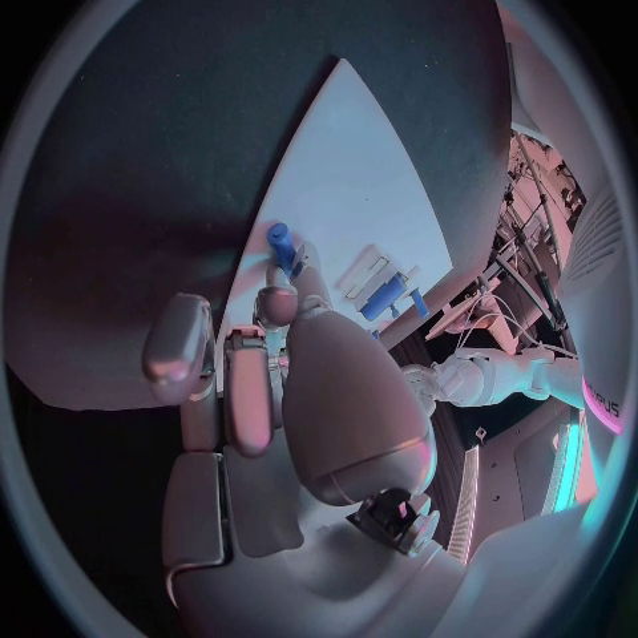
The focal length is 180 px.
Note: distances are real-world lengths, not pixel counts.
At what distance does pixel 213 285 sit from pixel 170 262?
0.123 feet

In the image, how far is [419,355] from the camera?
6.278 feet

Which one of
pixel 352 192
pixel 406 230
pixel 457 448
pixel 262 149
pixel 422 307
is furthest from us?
pixel 457 448

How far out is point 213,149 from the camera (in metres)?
0.065

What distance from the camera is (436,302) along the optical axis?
490 millimetres

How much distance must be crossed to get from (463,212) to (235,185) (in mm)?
272

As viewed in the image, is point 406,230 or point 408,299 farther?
point 408,299

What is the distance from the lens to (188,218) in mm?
84

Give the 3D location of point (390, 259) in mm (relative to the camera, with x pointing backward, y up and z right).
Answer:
(-167, 47, 77)

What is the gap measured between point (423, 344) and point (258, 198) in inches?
95.81

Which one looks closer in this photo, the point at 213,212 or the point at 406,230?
the point at 213,212

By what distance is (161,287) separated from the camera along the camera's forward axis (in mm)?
106

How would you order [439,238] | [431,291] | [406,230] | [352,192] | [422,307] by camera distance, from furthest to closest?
[431,291] > [422,307] > [439,238] > [406,230] > [352,192]

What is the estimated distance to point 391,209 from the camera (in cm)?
13.4

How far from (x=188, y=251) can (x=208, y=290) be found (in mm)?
35

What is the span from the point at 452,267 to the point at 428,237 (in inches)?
8.05

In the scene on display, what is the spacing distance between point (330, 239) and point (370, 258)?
50mm

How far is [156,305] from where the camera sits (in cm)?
11.2

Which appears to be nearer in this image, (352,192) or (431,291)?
(352,192)

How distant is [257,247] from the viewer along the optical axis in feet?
0.384

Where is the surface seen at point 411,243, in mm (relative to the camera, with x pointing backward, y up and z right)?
(-183, 69, 113)

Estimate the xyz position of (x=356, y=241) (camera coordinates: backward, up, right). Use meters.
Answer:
(-0.150, 0.055, 0.038)

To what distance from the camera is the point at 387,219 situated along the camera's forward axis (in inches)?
5.60
